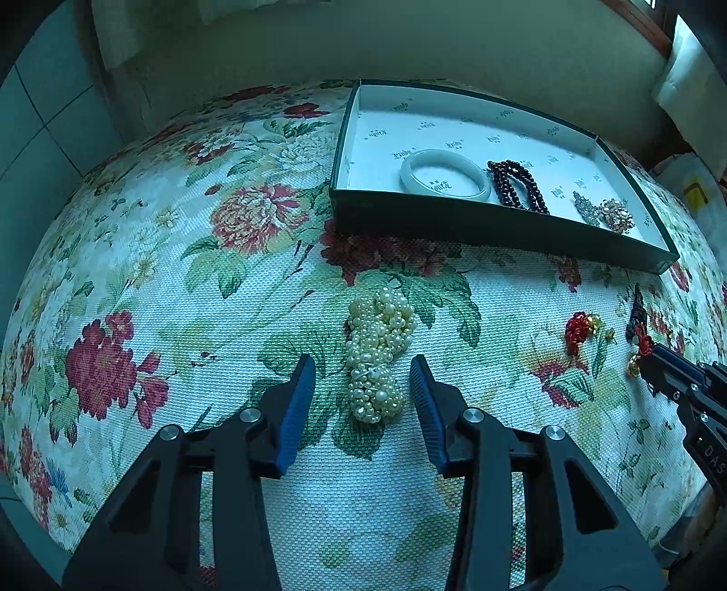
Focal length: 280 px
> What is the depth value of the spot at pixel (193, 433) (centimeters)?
I'd estimate 7.0 centimeters.
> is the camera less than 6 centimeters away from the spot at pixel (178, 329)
nope
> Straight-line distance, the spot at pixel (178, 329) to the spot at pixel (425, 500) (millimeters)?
Close to 154 millimeters.
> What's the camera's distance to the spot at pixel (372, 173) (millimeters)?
It's 196 millimeters away.
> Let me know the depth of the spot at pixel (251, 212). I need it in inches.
The depth is 7.0 inches.
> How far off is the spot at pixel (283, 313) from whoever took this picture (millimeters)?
That's 141 millimeters.
